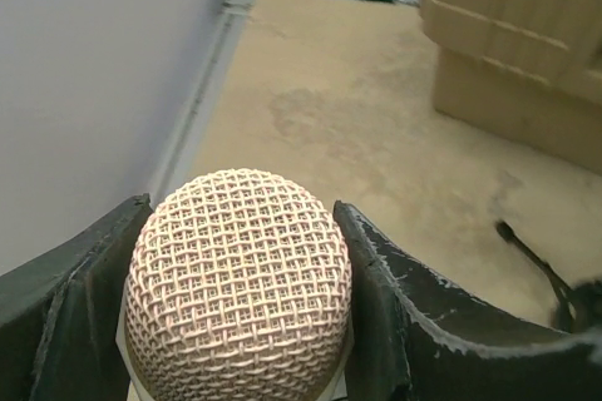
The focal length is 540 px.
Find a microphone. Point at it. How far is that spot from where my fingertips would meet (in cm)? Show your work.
Where the fingertips would meet: pixel (243, 209), depth ~ 14.8 cm
Microphone: pixel (232, 326), depth ~ 9.3 cm
Forward = object depth - fingertip depth = 9.3 - 14.8 = -5.5 cm
Right of the fingertips ~ 0.1 cm
Down from the fingertips ~ 1.1 cm
Straight-line distance = sqrt(forward**2 + right**2 + down**2) = sqrt((-5.5)**2 + 0.1**2 + 1.1**2) = 5.6 cm
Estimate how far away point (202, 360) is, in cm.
9.2
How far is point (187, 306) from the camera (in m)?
0.095
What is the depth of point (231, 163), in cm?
62.9
